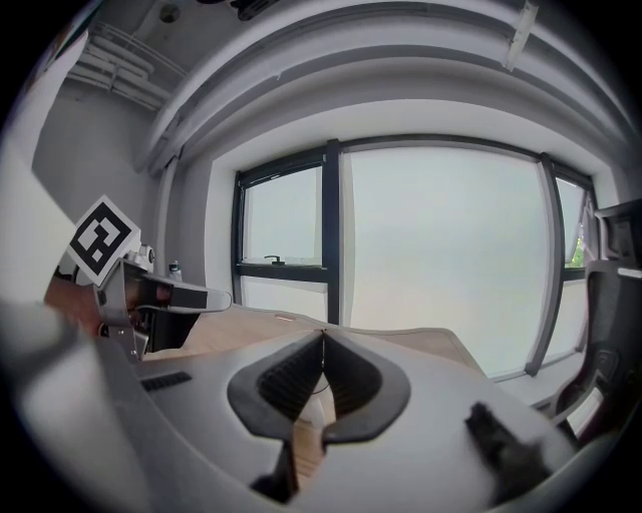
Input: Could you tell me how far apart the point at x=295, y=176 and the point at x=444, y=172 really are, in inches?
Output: It comes to 40.6 in.
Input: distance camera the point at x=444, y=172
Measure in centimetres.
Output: That's 72.7 cm.
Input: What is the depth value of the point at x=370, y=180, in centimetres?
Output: Looks like 90.4 cm.
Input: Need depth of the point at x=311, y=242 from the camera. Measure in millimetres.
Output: 1058 mm from the camera.
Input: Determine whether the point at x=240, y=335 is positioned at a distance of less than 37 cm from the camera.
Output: Nope.
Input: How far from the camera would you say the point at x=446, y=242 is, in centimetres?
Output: About 74.8 cm.
